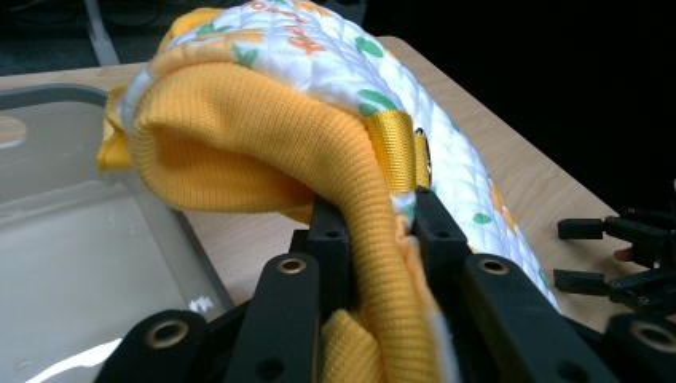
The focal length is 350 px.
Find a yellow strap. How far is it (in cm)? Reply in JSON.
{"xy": [396, 147], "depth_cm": 8.6}
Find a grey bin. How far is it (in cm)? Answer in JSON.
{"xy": [72, 232], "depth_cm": 24.7}
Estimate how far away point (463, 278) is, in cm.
7.0
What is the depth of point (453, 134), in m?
0.150
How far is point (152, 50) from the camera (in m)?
1.461
